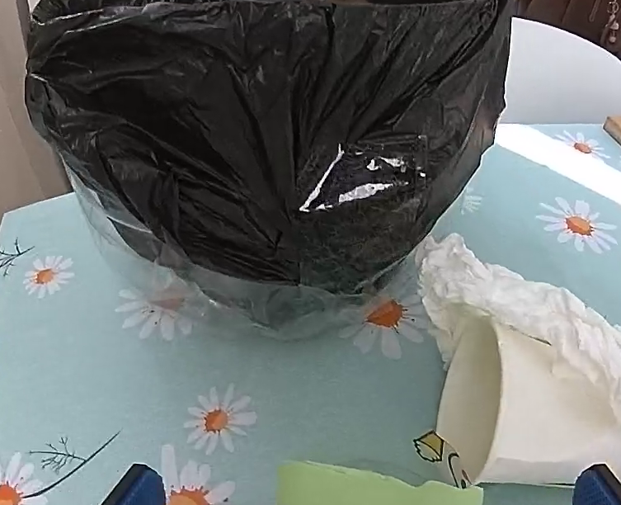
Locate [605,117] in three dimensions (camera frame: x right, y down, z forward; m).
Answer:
(0.335, -0.170, 0.507)

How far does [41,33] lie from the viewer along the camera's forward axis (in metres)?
0.160

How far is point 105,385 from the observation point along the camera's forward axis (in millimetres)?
263

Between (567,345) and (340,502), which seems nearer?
(340,502)

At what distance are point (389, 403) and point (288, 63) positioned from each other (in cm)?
17.7

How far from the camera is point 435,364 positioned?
0.880ft

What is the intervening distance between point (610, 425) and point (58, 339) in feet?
0.996

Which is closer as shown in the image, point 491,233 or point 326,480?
point 326,480

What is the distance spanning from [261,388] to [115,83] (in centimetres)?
17.2

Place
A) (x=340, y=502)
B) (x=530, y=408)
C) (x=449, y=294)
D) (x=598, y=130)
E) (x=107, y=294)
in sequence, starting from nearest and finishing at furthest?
(x=340, y=502) → (x=530, y=408) → (x=449, y=294) → (x=107, y=294) → (x=598, y=130)

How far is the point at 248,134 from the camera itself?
0.164 m

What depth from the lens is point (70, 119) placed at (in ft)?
0.486

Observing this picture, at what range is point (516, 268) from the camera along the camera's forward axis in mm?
321

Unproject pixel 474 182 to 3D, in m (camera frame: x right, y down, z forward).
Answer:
(0.130, -0.058, 0.391)

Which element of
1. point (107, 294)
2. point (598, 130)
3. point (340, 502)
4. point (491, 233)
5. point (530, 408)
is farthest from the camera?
point (598, 130)

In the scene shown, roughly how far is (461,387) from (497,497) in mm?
59

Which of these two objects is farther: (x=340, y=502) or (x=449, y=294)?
(x=449, y=294)

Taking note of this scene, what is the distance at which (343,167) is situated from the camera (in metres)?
0.183

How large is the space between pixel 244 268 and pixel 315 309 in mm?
55

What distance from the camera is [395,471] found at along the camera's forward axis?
224 millimetres

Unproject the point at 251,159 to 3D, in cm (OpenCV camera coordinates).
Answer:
(-2.0, -3.2, 17.1)

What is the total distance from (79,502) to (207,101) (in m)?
0.197

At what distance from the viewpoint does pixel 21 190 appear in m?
0.877
